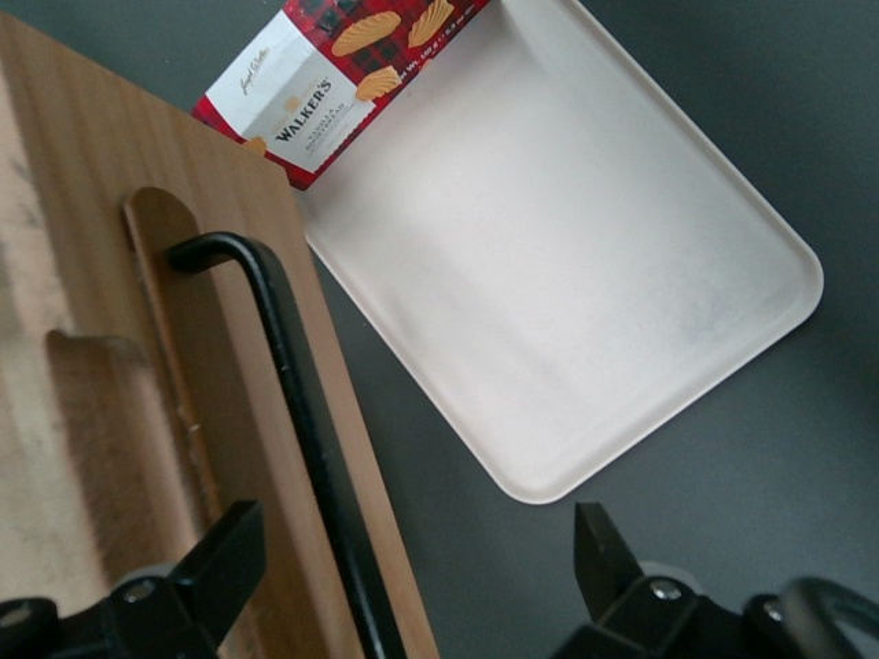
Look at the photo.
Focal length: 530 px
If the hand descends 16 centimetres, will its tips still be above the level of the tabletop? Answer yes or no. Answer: yes
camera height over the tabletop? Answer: around 40.2 centimetres
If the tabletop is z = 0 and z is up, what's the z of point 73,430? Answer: around 29.7 centimetres
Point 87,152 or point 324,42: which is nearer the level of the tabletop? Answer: point 324,42
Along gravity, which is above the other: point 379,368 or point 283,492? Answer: point 283,492
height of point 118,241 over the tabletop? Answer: around 26.8 centimetres
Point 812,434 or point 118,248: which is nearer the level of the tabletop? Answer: point 812,434
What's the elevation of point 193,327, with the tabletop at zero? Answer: around 25.0 centimetres
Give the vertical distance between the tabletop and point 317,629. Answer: around 24.2 centimetres
